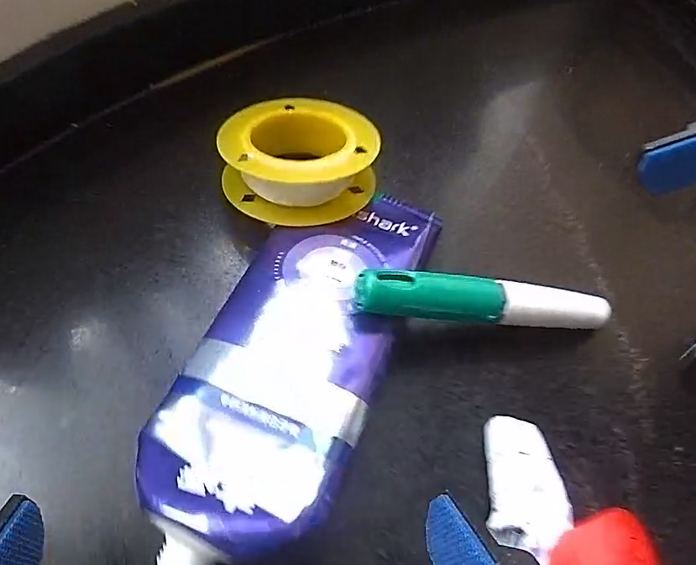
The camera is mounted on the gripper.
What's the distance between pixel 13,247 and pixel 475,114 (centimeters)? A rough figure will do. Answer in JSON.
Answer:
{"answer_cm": 22}
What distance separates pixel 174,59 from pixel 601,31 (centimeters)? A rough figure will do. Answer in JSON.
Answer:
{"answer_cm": 33}
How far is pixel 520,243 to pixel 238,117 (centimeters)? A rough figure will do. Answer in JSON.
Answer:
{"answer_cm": 12}
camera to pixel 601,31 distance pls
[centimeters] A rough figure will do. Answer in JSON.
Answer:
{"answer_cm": 35}
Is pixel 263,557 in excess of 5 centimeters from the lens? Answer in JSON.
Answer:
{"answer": true}
